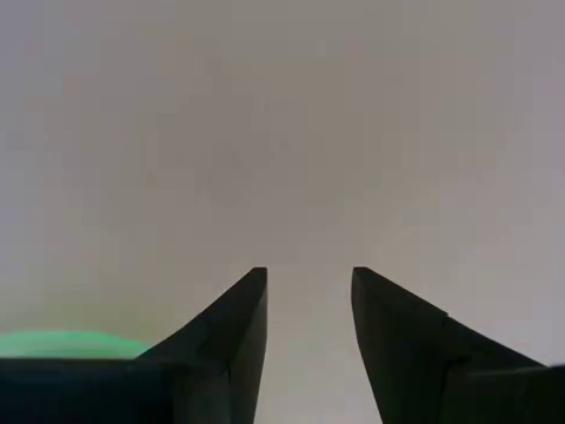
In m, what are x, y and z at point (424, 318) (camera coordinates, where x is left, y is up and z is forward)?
(-0.027, -0.020, 0.073)

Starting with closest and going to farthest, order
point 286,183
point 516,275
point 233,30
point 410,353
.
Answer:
point 410,353, point 233,30, point 286,183, point 516,275

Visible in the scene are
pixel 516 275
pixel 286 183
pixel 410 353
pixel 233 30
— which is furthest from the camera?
pixel 516 275

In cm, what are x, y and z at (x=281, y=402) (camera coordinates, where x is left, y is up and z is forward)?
(0.0, -9.0, 18.0)

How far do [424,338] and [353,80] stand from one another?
0.093 metres

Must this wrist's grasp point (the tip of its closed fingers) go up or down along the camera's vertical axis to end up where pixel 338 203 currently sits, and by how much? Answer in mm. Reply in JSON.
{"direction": "up", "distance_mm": 24}

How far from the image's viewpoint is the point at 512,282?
17.3 centimetres

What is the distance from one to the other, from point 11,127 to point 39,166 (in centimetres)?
1.4

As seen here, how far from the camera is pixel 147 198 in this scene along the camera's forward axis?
0.444 feet

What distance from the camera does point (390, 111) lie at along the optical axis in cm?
13.6

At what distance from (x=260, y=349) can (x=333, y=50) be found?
9.6cm

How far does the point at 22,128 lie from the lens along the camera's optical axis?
0.397 ft

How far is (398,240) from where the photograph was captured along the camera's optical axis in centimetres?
15.6

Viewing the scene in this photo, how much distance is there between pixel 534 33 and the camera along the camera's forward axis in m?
0.133

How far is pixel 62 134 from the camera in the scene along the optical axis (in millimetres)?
124

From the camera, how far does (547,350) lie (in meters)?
0.192

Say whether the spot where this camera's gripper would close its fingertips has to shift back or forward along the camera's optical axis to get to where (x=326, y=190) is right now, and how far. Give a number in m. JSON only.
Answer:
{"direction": "forward", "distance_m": 0.034}

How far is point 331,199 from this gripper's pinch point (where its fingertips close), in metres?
0.045

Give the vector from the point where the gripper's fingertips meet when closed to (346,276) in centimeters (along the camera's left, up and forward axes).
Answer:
(-1.9, -0.7, 5.0)

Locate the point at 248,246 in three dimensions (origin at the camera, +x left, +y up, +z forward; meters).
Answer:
(0.013, -0.013, 0.148)

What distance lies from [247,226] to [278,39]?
2.60 inches

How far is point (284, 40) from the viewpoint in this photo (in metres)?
0.123

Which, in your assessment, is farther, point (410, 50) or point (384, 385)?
point (410, 50)

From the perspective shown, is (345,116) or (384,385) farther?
(345,116)

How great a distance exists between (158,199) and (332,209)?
65 millimetres

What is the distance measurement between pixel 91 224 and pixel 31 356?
65 mm

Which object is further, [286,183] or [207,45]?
[286,183]
